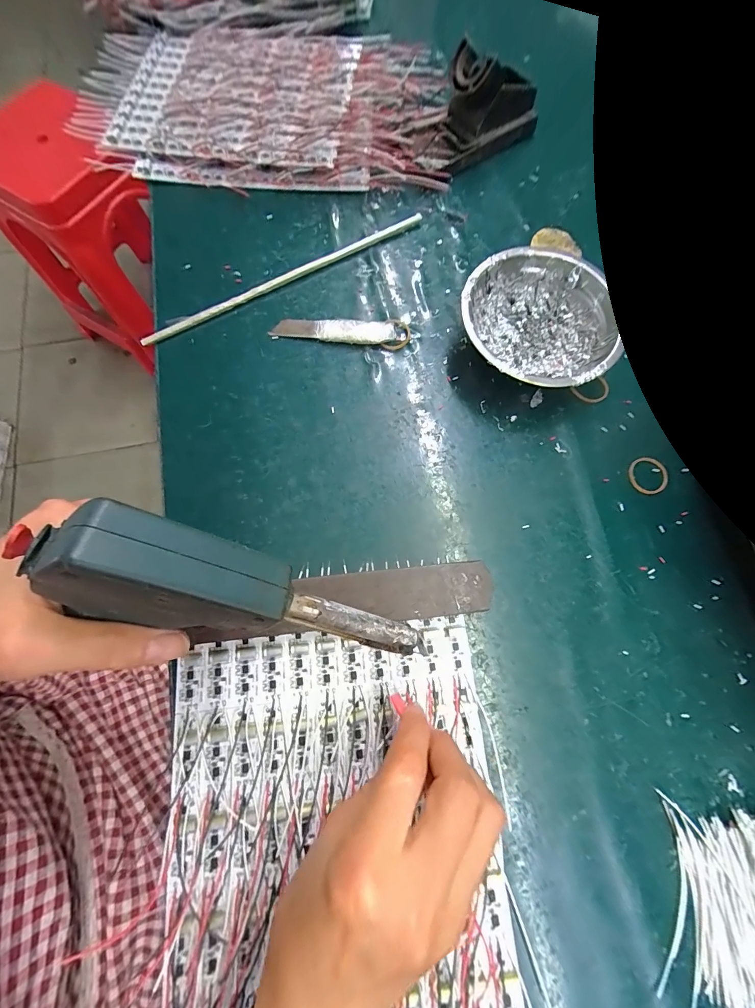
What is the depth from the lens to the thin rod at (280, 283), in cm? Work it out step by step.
Edges: (142, 344), (422, 218)
True size across the line of sight ≈ 27.5 cm
Size in the image = √((422 − 142)² + (344 − 218)²) = 307 px
Focal length ≈ 360 px
Distance from the camera = focal length × true size ÷ size in the image = 360 × 27.5 ÷ 307 = 32.2 cm
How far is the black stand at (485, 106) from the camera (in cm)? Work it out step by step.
Edges: (464, 37), (464, 169)
True size across the line of sight ≈ 12.6 cm
Size in the image = 169 − 37 = 132 px
Distance from the camera = focal length × true size ÷ size in the image = 360 × 12.6 ÷ 132 = 34.4 cm
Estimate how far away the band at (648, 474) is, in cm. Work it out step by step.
Edges: (627, 477), (669, 477)
True size across the line of sight ≈ 3.3 cm
Size in the image = 669 − 627 = 42 px
Distance from the camera = focal length × true size ÷ size in the image = 360 × 3.3 ÷ 42 = 28.3 cm
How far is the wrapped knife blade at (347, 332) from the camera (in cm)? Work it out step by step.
Edges: (268, 332), (409, 335)
True size across the line of sight ≈ 12.0 cm
Size in the image = √((409 − 268)² + (335 − 332)²) = 141 px
Distance from the camera = focal length × true size ÷ size in the image = 360 × 12.0 ÷ 141 = 30.6 cm
